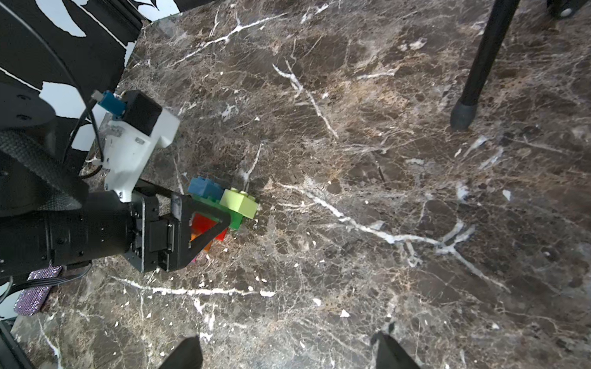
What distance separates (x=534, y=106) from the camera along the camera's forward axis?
0.237 meters

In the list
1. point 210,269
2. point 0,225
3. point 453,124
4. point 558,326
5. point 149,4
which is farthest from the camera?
point 149,4

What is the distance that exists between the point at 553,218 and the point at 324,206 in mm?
182

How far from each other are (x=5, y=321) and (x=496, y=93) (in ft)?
2.924

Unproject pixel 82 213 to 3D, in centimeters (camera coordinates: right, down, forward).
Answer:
(-17.1, 2.2, 19.9)

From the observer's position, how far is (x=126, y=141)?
0.742 feet

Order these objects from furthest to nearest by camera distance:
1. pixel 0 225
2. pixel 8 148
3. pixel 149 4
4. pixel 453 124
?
pixel 149 4 > pixel 453 124 > pixel 0 225 > pixel 8 148

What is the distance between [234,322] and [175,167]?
0.829 feet

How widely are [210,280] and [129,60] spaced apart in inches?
23.19

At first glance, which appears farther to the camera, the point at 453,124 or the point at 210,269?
the point at 210,269

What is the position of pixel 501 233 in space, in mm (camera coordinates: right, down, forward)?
(163, 37, 214)

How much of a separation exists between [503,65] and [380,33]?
136mm

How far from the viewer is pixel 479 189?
0.759 ft

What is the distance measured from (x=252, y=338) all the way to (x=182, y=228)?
13.3cm

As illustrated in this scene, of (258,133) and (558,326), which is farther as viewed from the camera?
(258,133)

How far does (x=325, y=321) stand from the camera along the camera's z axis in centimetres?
24.4

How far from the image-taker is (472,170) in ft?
0.784

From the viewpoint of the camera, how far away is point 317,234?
279 millimetres

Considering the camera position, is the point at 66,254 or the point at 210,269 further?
the point at 210,269

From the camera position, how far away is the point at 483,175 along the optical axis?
0.234 metres

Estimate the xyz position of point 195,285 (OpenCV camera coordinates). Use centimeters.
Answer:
(-12.9, 12.1, 32.3)

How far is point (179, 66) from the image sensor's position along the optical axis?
52.3 cm

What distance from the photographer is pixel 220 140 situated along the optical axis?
39.6 cm
